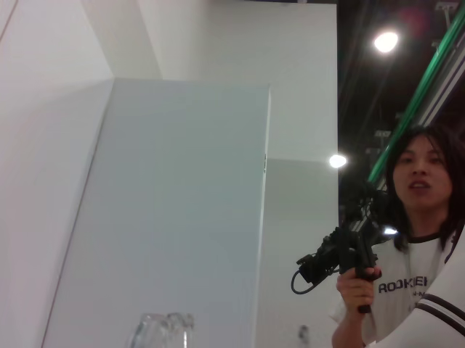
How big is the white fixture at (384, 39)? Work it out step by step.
Actual size ≈ 14.2 cm
Opposite edges: (379, 34), (393, 48)
Size in the image = √((393 − 379)² + (48 − 34)²) = 20 px
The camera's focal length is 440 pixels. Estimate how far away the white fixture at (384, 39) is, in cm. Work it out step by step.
Distance from the camera = focal length × actual size ÷ size in the image = 440 × 14.2 ÷ 20 = 312.4 cm
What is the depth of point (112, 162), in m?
0.975
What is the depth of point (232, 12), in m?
2.528
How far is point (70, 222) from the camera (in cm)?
90.1
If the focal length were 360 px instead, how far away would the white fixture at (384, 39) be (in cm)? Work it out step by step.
Distance from the camera = focal length × actual size ÷ size in the image = 360 × 14.2 ÷ 20 = 255.6 cm
